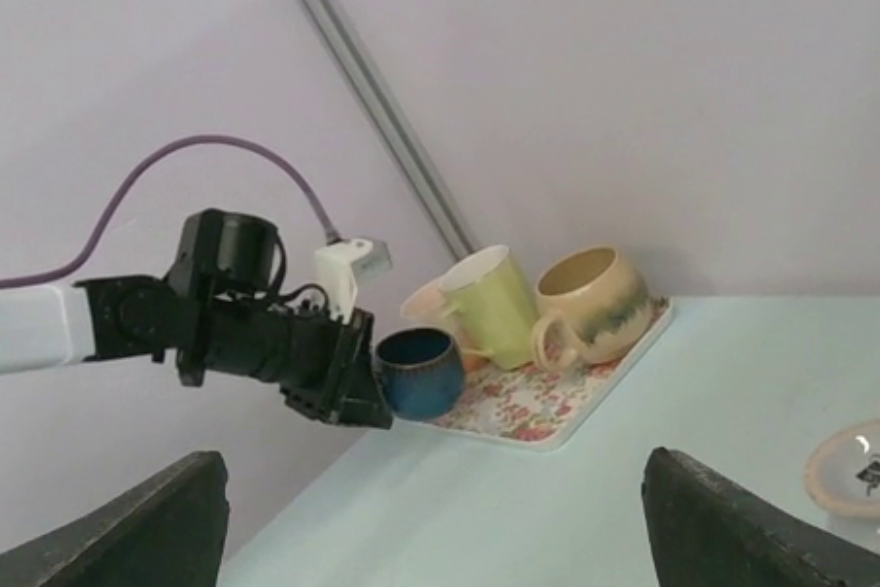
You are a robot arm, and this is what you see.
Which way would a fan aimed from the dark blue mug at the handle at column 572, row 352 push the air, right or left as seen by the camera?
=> right
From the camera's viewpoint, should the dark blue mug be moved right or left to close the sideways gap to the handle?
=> right
